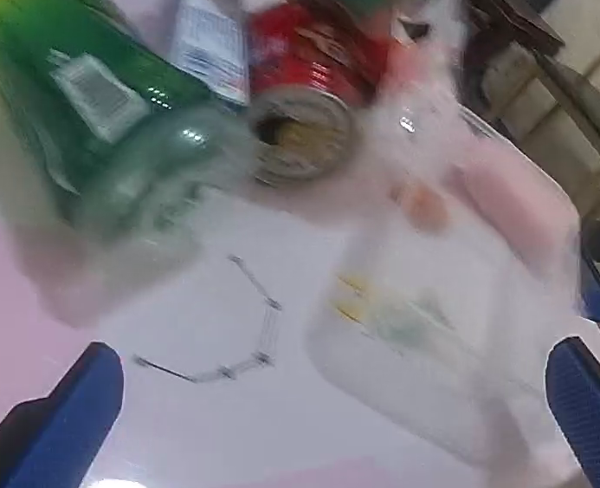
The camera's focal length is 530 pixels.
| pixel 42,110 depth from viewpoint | 15.9 cm. |
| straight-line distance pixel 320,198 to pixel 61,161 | 15.4 cm. |
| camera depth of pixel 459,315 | 27.9 cm. |
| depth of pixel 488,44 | 141.0 cm. |
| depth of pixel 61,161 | 15.4 cm. |
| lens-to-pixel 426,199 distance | 33.6 cm. |
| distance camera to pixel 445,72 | 29.7 cm. |
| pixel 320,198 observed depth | 28.2 cm. |
